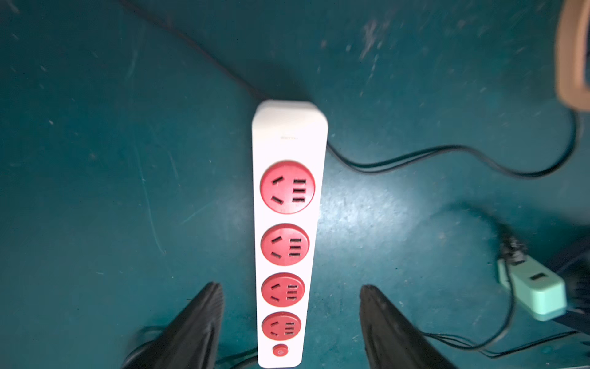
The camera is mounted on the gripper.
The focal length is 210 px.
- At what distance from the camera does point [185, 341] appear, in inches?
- 2.6 inches
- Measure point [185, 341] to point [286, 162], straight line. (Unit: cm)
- 8.8 centimeters
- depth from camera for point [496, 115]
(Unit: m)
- 0.158 meters
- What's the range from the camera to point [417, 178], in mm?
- 174 millimeters
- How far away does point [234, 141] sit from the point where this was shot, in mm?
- 154 millimeters
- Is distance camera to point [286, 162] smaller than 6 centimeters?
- No
